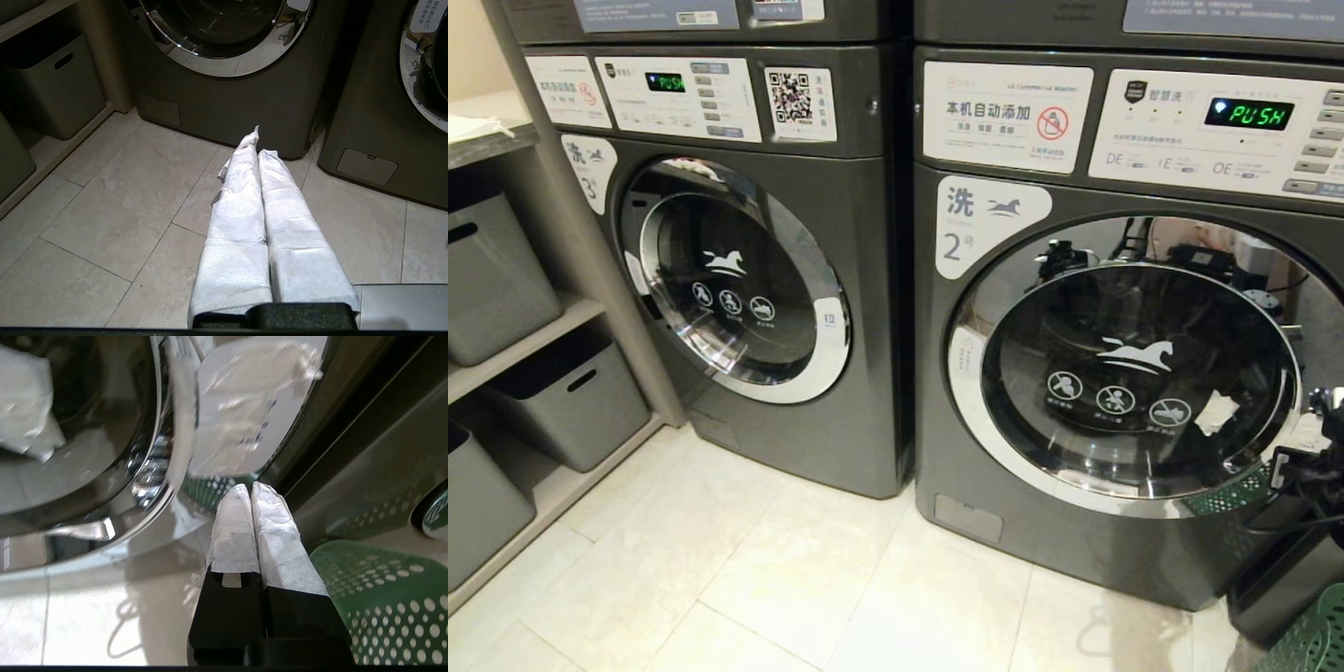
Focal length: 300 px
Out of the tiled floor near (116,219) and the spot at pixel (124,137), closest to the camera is the tiled floor near (116,219).
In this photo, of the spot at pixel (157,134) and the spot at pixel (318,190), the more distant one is the spot at pixel (157,134).
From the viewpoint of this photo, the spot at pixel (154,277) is eight hundred fifty-seven millimetres away.
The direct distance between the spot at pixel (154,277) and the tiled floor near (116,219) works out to two hundred thirty-one millimetres.
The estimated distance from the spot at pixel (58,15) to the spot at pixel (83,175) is five hundred twenty-nine millimetres.
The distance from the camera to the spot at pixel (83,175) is one thousand eighty-five millimetres.
